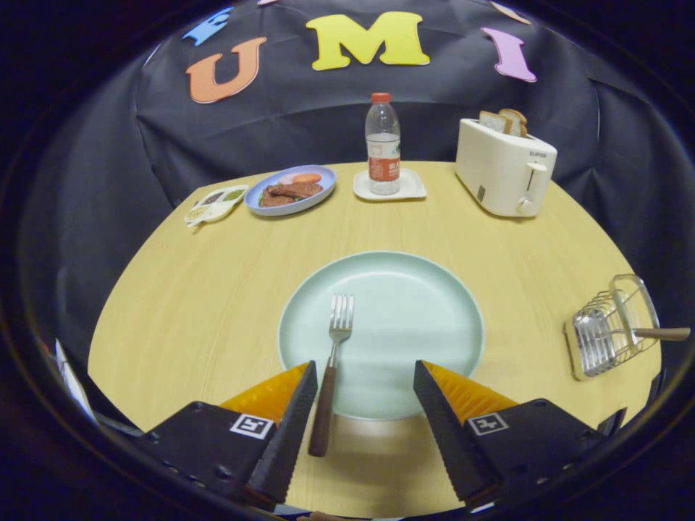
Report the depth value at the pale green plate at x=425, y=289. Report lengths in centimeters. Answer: It's 25.5 centimeters away.
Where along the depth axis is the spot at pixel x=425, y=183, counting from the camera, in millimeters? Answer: That's 470 millimeters.
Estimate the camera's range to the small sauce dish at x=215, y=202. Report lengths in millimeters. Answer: About 510 millimeters.
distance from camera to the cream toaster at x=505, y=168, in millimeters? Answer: The cream toaster at x=505, y=168 sits about 274 millimeters away.
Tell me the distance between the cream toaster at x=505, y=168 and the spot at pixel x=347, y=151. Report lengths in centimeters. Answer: Around 52.7 centimeters.
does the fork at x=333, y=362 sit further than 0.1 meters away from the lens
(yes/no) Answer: Yes.
